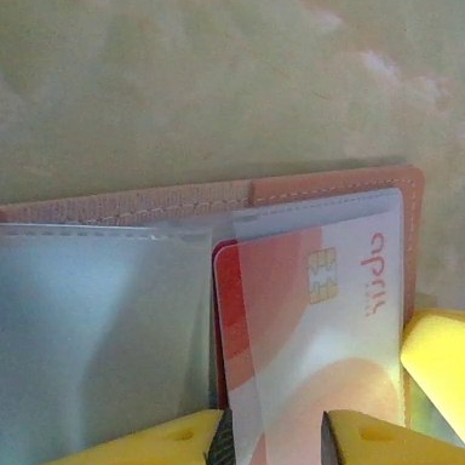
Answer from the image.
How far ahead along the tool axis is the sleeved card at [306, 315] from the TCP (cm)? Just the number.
1.9
